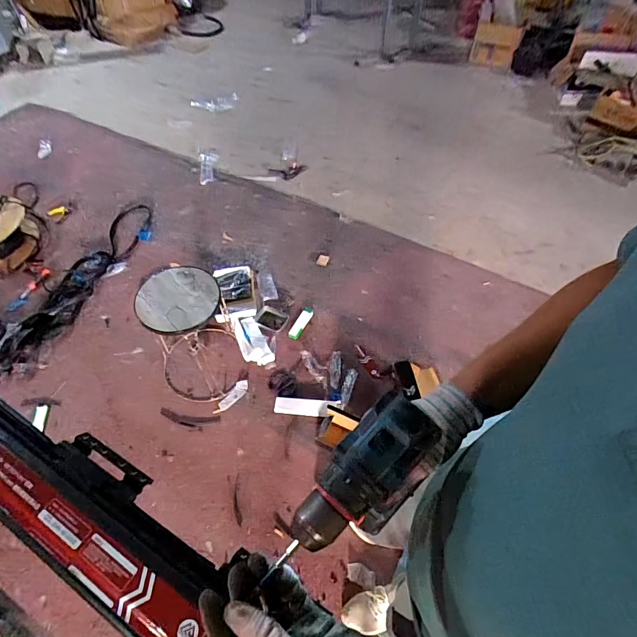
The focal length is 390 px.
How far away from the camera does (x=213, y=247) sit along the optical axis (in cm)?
234.4

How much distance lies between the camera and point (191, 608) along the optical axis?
38.1 cm

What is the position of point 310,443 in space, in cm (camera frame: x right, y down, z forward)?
(-3.7, 50.9, 153.6)

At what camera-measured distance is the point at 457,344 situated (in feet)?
6.010

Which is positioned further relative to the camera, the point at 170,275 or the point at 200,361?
the point at 200,361

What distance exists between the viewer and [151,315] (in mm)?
1323

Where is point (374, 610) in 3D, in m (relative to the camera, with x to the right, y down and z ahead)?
(0.169, 0.904, 1.125)

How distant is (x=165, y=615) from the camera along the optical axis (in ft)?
1.233

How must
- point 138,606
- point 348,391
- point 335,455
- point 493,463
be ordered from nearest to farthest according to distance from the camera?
point 493,463, point 335,455, point 138,606, point 348,391

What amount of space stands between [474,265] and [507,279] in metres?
0.199

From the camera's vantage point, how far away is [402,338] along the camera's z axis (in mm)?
1881

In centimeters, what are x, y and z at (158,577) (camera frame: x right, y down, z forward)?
(-17.9, 28.9, 39.8)

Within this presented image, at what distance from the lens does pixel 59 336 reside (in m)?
1.883

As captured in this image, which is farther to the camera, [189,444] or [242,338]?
[242,338]

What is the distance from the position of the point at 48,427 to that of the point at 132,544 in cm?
147.3

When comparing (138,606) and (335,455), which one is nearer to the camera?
(335,455)

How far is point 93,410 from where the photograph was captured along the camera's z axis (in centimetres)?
161.8

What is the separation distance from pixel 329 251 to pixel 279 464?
1.267 metres

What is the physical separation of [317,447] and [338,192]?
1.832 m

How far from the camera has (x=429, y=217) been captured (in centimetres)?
252.5

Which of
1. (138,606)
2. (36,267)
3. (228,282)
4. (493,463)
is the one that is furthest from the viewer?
(36,267)

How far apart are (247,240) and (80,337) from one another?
105.5 cm

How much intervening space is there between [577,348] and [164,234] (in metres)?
2.512
